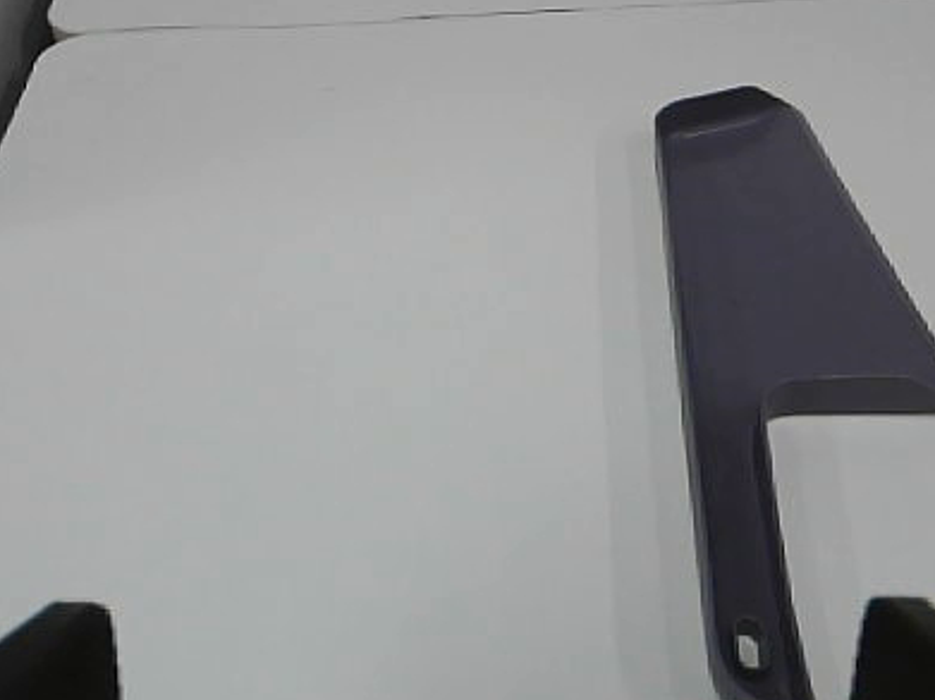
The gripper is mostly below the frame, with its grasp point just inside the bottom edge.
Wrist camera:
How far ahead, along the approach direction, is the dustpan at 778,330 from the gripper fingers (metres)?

About 0.381 m

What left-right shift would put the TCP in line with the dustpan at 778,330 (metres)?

Right: 0.133 m

